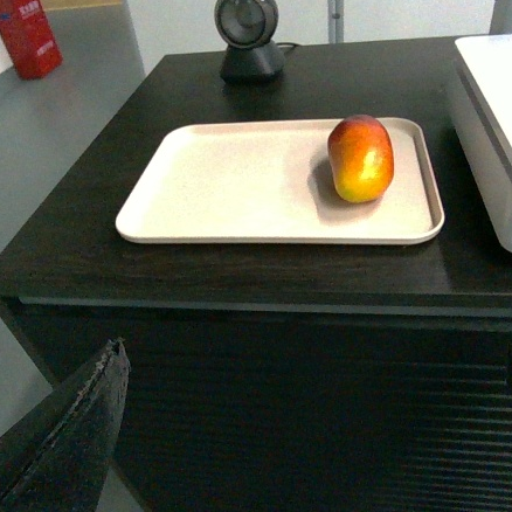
end effector approach distance the beige tray located at (239, 181) - 15.3 in.
the beige tray located at (239, 181) left or right of hand - Left.
